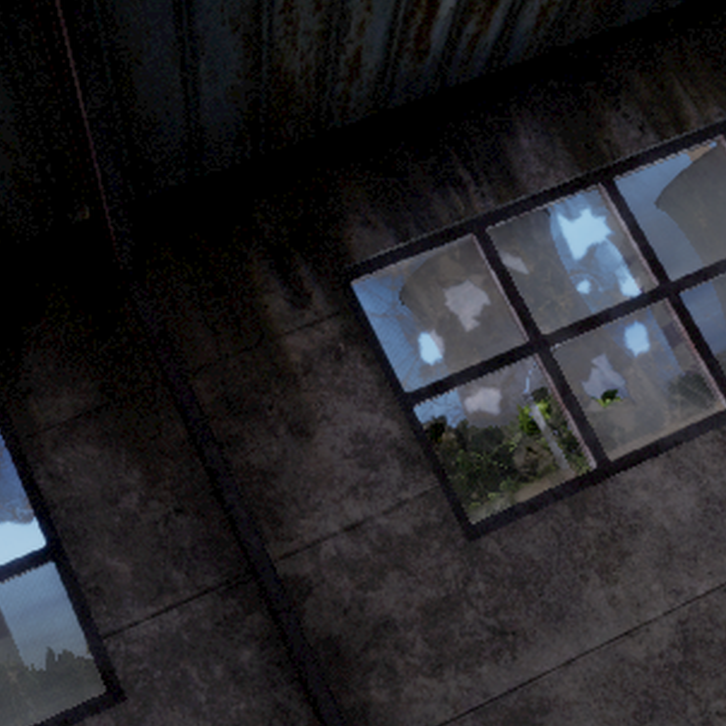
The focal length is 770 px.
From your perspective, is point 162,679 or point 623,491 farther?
point 623,491

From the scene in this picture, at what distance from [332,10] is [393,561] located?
338 centimetres

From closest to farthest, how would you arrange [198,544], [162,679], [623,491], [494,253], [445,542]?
[162,679] → [198,544] → [445,542] → [623,491] → [494,253]

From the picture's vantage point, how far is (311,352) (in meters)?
5.34

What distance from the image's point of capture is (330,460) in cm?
508

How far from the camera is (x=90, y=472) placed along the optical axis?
4735mm

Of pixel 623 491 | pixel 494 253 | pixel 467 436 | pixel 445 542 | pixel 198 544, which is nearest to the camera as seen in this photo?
pixel 198 544

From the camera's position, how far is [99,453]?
4796mm

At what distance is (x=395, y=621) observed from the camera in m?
4.76

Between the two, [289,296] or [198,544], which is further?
[289,296]

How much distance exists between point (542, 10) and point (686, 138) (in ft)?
4.93

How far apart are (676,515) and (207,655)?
10.8 ft

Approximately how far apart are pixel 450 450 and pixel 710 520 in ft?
78.1

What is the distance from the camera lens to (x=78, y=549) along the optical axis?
4.54 meters

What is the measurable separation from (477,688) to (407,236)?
314cm

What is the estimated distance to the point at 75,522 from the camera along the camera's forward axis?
15.1 feet

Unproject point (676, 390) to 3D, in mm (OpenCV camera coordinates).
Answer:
(15134, 1824, 40429)

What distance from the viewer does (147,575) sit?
4562 mm

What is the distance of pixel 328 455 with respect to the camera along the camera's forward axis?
5086 mm

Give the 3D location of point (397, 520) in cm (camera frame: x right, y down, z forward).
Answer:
(21, 106, 501)

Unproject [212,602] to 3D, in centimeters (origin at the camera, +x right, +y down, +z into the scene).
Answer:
(-95, 151, 458)

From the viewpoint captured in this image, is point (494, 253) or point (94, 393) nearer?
point (94, 393)

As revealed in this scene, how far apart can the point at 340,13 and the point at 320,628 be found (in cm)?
377
